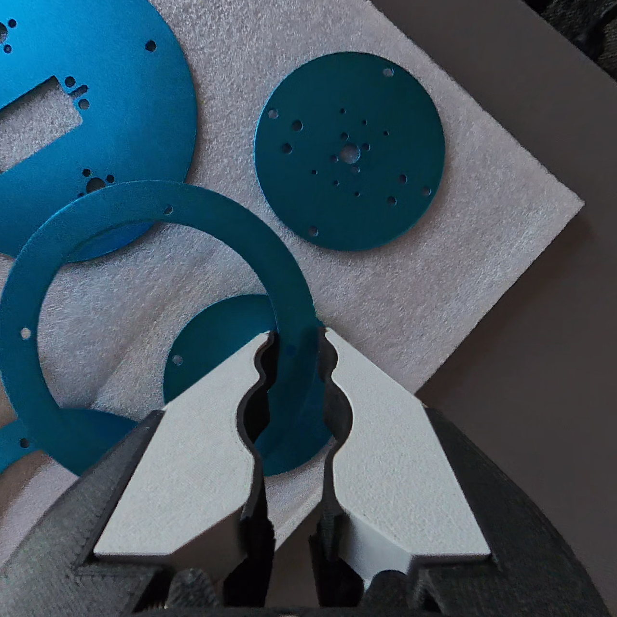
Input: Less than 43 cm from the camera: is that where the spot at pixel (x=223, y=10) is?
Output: yes
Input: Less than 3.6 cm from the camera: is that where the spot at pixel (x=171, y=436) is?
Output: no
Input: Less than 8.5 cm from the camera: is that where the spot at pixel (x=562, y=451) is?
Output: no
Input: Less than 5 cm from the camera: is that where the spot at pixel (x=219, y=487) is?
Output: no
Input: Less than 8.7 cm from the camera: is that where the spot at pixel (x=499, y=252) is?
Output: no
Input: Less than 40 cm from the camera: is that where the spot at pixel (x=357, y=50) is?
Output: yes
